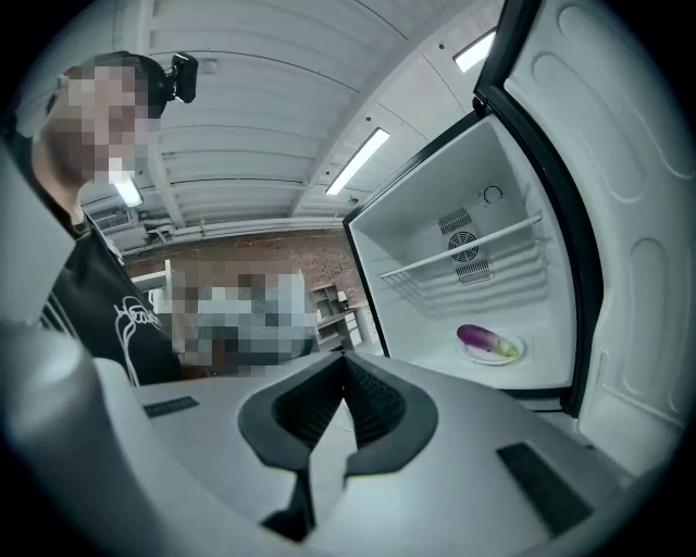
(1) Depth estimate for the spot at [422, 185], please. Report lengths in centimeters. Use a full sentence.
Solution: The estimated depth of the spot at [422, 185] from the camera is 30.7 cm.
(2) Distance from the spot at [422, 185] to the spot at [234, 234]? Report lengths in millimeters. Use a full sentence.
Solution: The real-world distance between the spot at [234, 234] and the spot at [422, 185] is approximately 2952 mm.
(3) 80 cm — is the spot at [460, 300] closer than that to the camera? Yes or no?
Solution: Yes
